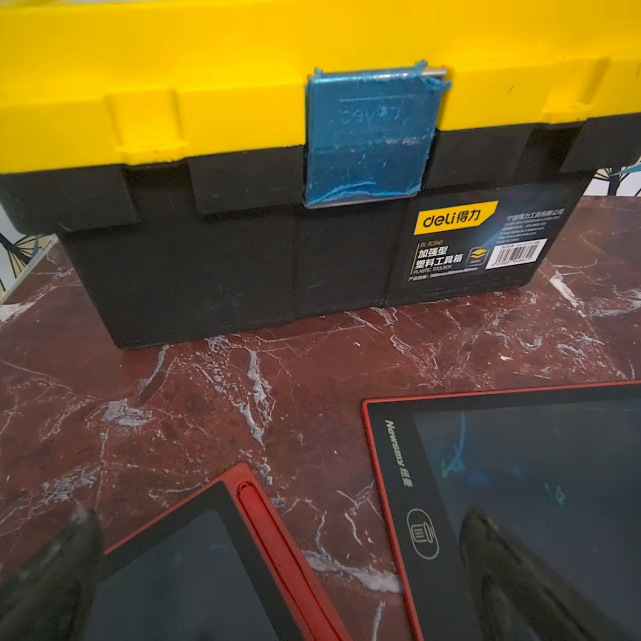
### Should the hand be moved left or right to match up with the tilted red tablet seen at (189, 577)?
left

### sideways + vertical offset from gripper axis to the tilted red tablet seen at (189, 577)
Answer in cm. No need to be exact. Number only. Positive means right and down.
-4, 8

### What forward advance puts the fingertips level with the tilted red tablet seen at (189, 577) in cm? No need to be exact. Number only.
3

